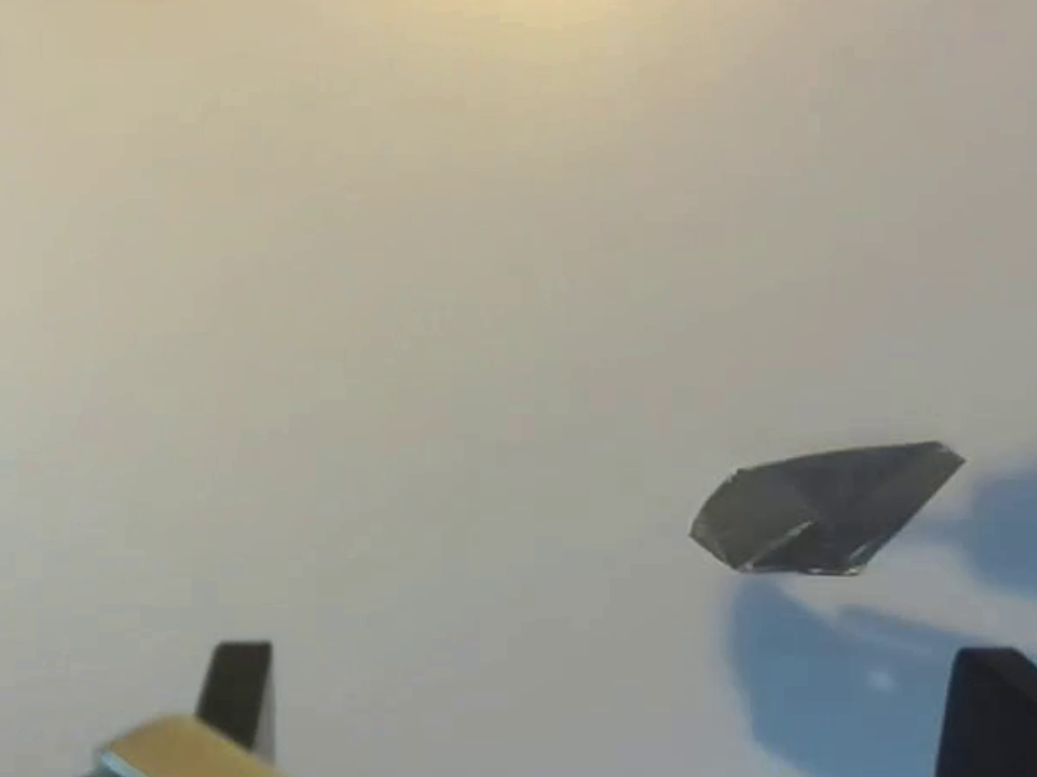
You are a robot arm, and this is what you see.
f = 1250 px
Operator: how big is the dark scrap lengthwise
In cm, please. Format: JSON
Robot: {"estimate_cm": 6.5}
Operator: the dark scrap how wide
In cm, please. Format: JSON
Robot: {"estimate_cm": 3.7}
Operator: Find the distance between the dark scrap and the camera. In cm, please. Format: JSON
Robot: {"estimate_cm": 35.4}
